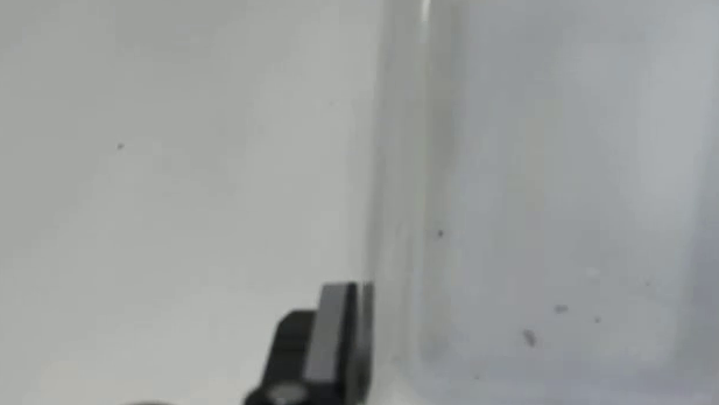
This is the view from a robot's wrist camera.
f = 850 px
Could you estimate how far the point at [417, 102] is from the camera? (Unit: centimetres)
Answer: 22.6
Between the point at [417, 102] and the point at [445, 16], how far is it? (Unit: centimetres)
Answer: 2.3
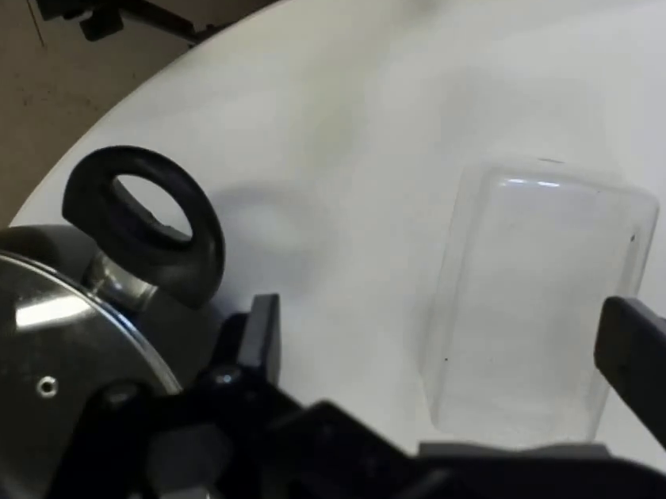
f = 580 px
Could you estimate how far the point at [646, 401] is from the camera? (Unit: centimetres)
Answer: 13.9
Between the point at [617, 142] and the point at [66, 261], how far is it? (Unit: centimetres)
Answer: 30.1
